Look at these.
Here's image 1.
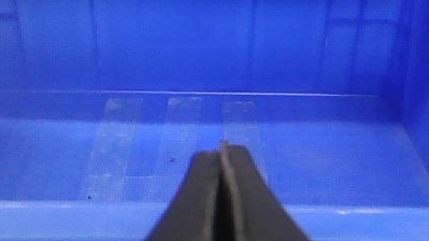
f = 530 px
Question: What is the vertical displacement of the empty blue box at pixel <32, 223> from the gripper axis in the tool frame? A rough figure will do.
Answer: Down: 3 centimeters.

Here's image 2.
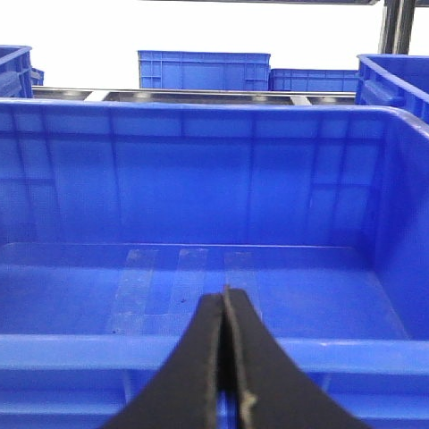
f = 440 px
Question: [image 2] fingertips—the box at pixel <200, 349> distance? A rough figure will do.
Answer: 3 centimeters.

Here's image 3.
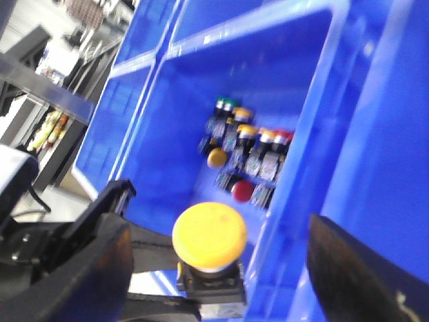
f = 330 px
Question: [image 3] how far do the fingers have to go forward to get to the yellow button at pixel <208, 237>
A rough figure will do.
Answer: 4 centimeters.

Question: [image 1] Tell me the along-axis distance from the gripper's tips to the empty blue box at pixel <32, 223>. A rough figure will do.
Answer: 2 centimeters.

